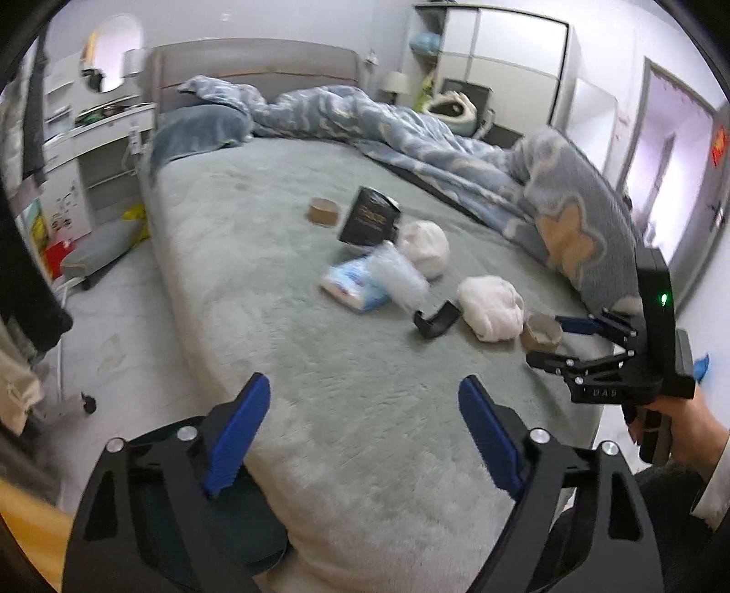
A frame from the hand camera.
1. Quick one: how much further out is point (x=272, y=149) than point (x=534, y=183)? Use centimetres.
40.9 cm
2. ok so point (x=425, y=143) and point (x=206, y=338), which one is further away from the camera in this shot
point (x=425, y=143)
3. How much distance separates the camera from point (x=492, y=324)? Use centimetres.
23.6 cm
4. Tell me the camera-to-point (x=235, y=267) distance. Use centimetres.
29.8 cm
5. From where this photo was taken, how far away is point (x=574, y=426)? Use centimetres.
18.1 cm
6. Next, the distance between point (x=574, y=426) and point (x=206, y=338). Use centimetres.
36.1 cm
